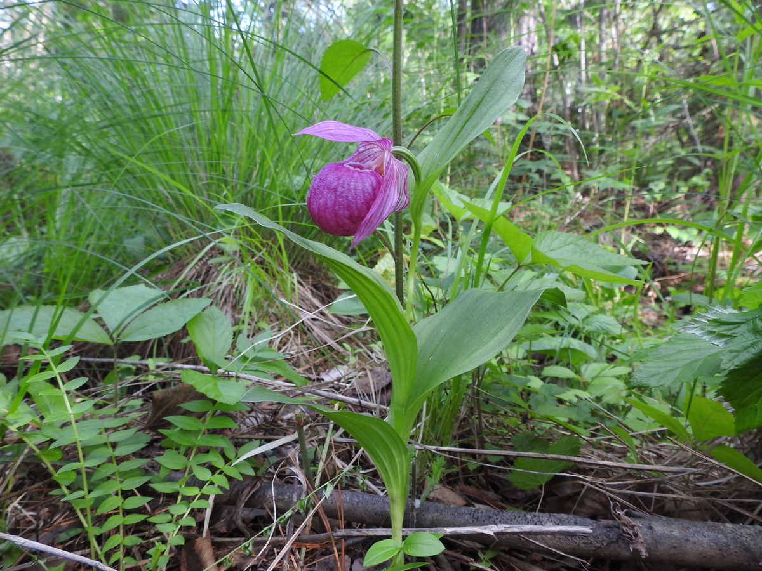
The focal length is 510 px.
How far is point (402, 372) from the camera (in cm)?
32.8
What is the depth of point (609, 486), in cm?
39.0
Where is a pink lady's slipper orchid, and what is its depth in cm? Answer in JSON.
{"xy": [355, 183], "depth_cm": 31.9}
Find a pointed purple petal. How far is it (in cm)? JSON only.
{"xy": [385, 198], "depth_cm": 32.0}
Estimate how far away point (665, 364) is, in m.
0.339
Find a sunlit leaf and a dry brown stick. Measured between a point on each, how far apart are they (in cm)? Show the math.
Sunlit leaf: pixel (677, 361), depth ≈ 34.0 cm
Dry brown stick: pixel (545, 457), depth ≈ 37.3 cm
Gap across the image ≈ 10.7 cm
Depth gap = 37.3 - 34.0 = 3.3 cm
Total distance = sqrt(gap across the image^2 + depth gap^2) = sqrt(10.7^2 + 3.3^2) = 11.2 cm
